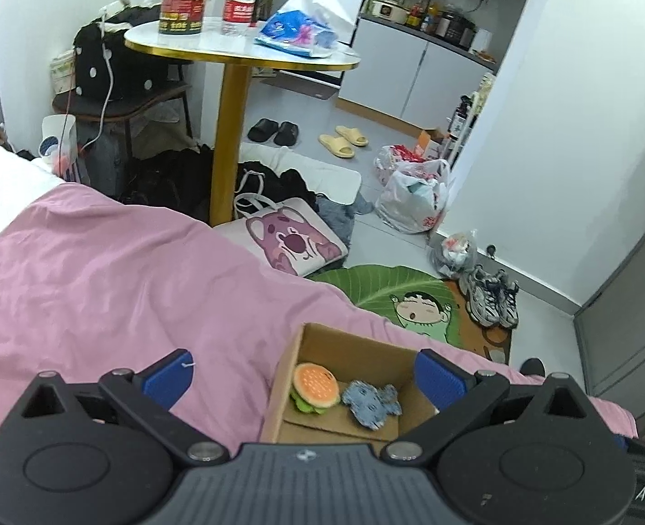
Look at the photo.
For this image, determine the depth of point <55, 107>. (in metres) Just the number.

0.82

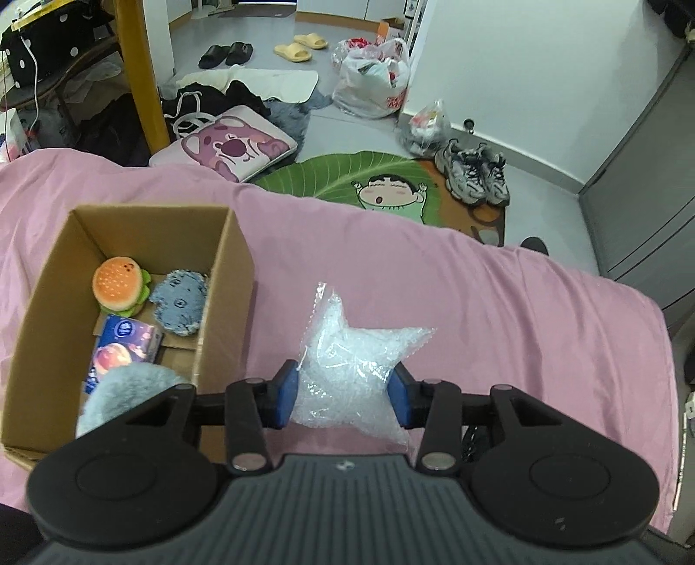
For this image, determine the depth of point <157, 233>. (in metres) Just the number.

0.22

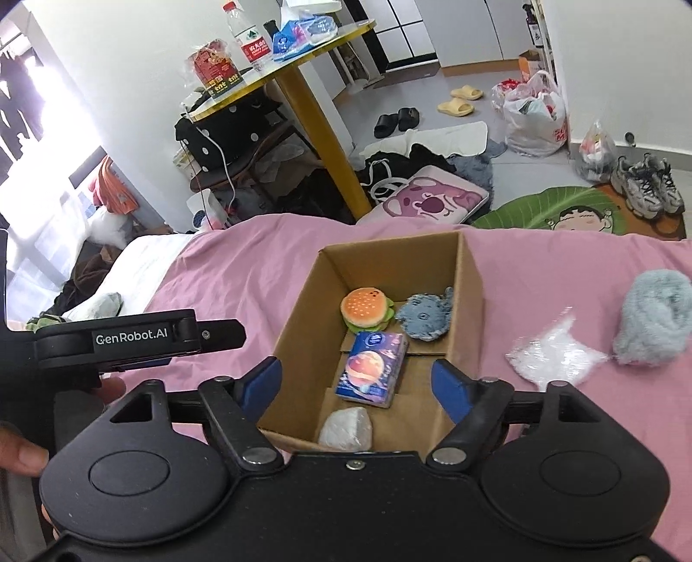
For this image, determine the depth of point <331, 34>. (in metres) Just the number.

0.53

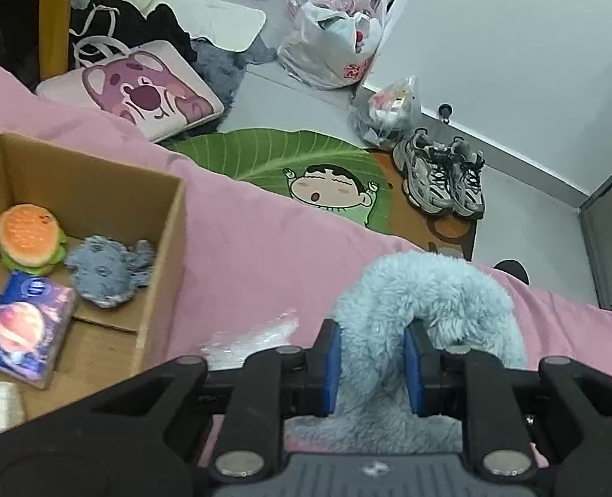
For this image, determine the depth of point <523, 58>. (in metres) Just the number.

1.12

